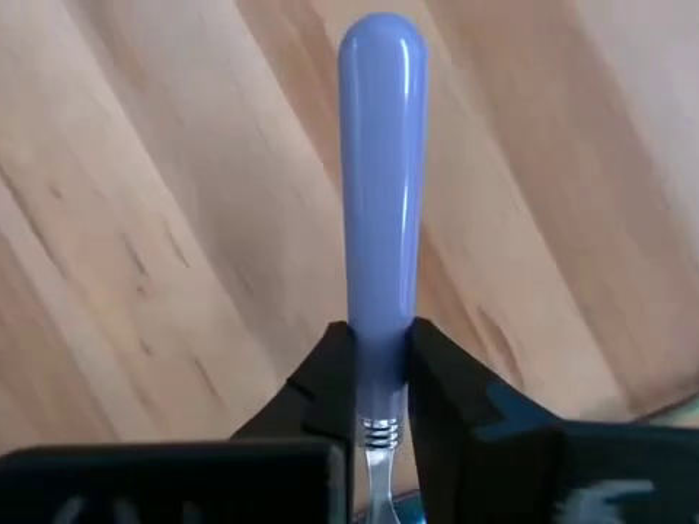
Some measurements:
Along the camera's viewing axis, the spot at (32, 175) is 0.148 m out.
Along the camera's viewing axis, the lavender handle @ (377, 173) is 0.083 m out.
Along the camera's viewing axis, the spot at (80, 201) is 0.148 m out.
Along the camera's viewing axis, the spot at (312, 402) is 0.067 m out.
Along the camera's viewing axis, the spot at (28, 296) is 0.154 m out.
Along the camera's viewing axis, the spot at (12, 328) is 0.156 m out.
